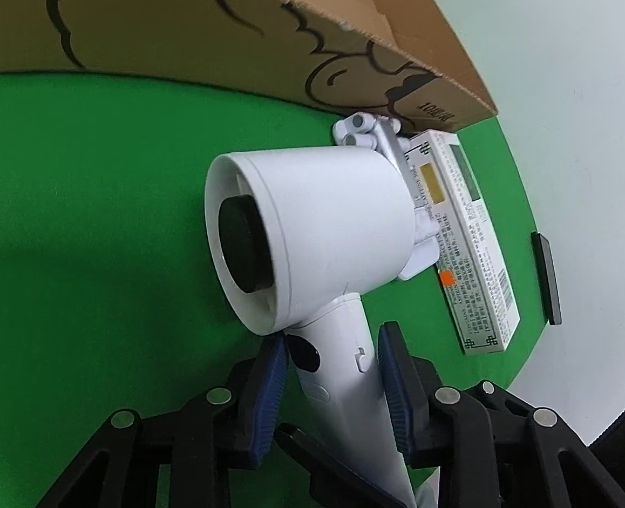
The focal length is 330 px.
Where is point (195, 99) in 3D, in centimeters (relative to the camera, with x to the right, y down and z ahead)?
(-6.0, -7.6, 14.7)

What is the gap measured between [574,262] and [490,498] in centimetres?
70.0

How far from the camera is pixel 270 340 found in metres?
0.110

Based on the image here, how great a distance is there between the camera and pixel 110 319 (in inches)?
4.09

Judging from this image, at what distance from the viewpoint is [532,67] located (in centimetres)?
53.4

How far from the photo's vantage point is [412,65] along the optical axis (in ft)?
0.514

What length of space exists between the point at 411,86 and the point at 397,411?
0.598ft

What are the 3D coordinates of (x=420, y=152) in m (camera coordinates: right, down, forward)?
(0.080, -0.076, 0.231)

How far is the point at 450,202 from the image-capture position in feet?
0.740

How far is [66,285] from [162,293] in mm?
39

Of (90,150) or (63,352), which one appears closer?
(63,352)

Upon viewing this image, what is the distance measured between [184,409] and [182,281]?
61mm

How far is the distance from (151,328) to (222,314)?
0.031 meters

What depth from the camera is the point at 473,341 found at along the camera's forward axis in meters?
0.238

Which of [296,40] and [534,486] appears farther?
[296,40]

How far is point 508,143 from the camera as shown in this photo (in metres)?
0.615

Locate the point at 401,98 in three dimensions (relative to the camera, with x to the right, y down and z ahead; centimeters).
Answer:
(5.8, -10.3, 19.8)

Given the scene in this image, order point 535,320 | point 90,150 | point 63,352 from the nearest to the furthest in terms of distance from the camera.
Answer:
1. point 63,352
2. point 90,150
3. point 535,320

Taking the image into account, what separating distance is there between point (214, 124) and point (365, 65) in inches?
3.31

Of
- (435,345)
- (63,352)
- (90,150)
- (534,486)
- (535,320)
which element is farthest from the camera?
(535,320)

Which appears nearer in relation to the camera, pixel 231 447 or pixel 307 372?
pixel 231 447

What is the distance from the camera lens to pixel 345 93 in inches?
7.24

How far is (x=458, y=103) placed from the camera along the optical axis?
0.693 ft
